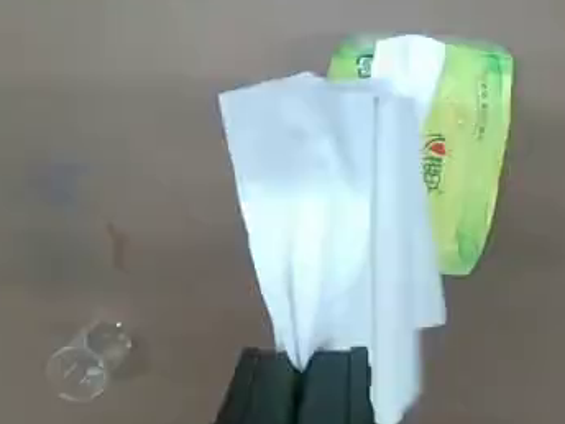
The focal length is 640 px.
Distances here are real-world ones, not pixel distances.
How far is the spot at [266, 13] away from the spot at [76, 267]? Roughly 22.2 centimetres
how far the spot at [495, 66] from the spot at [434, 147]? Roughly 5.9 centimetres
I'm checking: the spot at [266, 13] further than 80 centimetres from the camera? No
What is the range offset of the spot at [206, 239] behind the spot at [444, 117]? Roughly 9.9 centimetres
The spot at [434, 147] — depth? Roughly 34.9 centimetres
